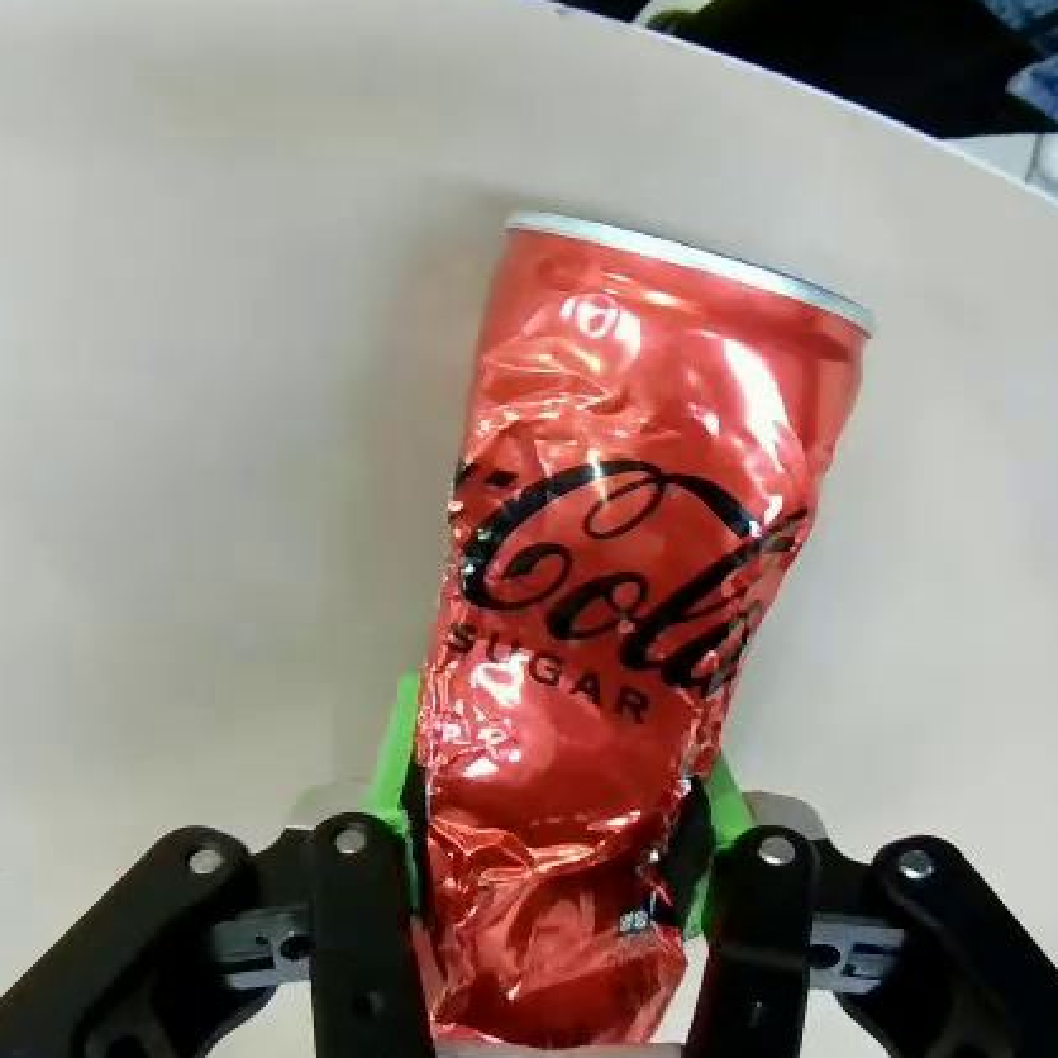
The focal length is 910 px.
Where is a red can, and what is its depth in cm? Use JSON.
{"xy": [666, 385], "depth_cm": 10.8}
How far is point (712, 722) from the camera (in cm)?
12.1
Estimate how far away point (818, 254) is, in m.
0.144
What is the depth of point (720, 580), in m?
0.112
